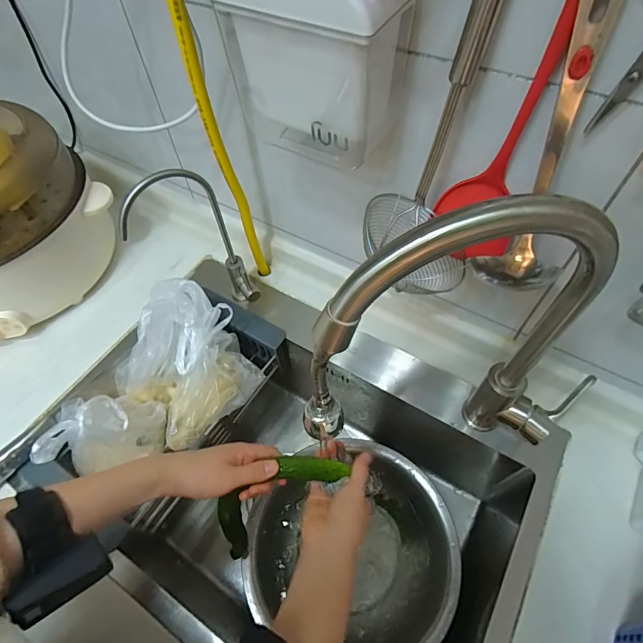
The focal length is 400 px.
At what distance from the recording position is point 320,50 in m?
0.32

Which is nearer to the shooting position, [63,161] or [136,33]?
[136,33]

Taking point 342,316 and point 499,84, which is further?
point 499,84

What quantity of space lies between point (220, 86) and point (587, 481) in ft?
2.31

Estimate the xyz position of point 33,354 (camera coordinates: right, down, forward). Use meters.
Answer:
(-0.455, 0.052, 0.633)

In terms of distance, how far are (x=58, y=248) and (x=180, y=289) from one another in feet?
0.67

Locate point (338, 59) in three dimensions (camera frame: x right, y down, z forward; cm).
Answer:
(1.3, -20.5, 31.3)

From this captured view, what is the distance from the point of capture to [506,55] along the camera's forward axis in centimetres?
32.7

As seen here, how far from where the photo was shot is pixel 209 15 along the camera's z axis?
0.45 m

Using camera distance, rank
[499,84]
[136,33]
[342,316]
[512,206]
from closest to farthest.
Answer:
[512,206] → [342,316] → [499,84] → [136,33]

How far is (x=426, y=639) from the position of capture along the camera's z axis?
491 millimetres

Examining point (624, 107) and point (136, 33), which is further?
point (136, 33)

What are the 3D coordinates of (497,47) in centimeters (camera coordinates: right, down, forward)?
(14.2, -22.2, 32.4)

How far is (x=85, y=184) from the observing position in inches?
25.98

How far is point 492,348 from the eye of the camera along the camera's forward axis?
22.44 inches

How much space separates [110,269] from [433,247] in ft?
2.18

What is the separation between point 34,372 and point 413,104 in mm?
648

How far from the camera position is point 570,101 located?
11.96 inches

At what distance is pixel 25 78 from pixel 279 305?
0.79 metres

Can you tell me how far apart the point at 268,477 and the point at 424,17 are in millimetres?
455

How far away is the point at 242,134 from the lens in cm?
57.4

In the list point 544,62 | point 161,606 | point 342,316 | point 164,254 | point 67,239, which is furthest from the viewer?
point 164,254

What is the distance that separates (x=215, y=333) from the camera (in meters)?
0.59
